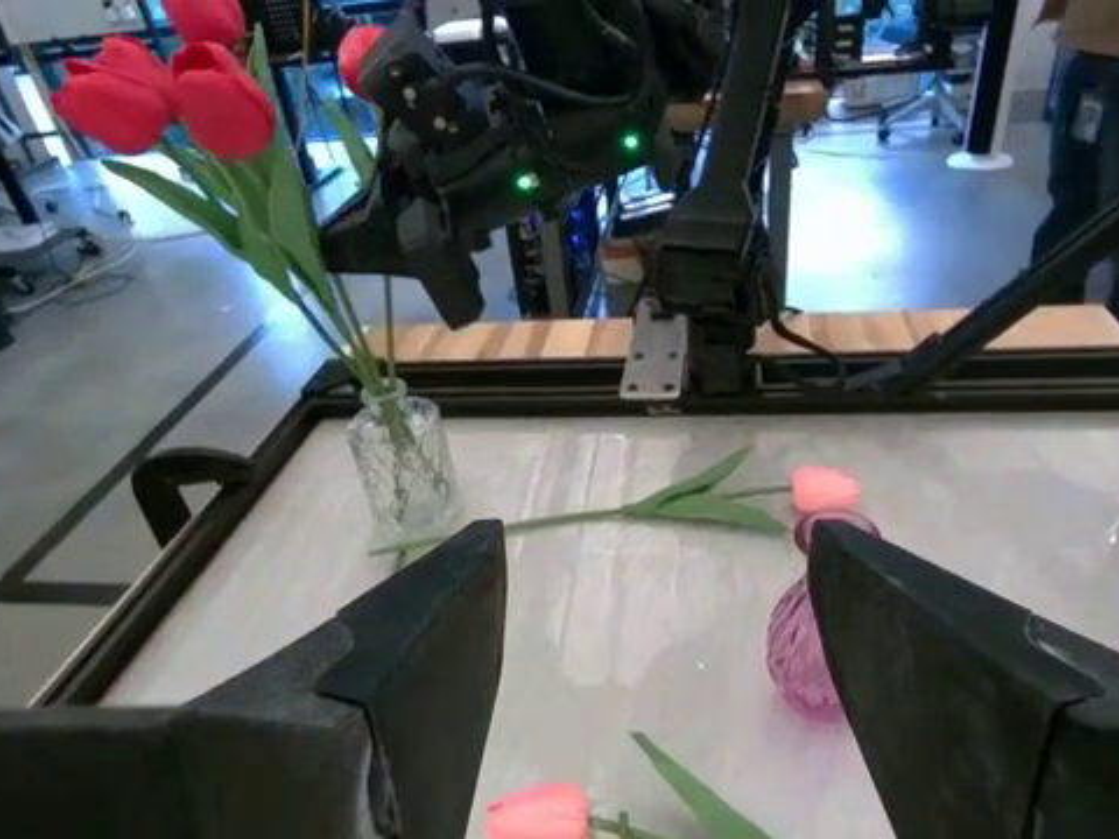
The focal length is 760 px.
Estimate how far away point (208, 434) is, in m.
2.332
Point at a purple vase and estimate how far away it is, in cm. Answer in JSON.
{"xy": [796, 651], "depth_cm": 36.4}
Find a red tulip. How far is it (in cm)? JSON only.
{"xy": [220, 96], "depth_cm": 33.7}
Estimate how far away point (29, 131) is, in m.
4.361
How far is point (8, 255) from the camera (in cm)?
348.9
